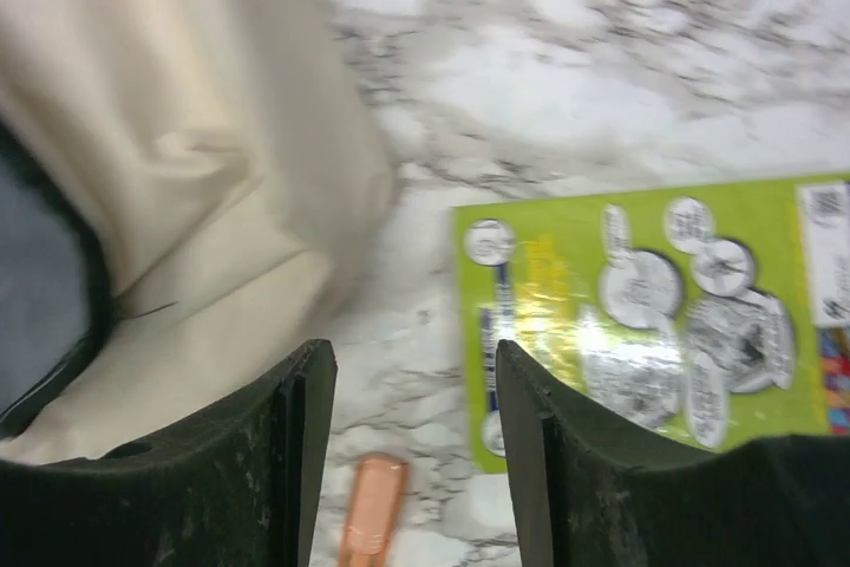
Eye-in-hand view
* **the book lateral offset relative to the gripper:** right: 13 centimeters
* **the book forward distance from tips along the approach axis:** 7 centimeters
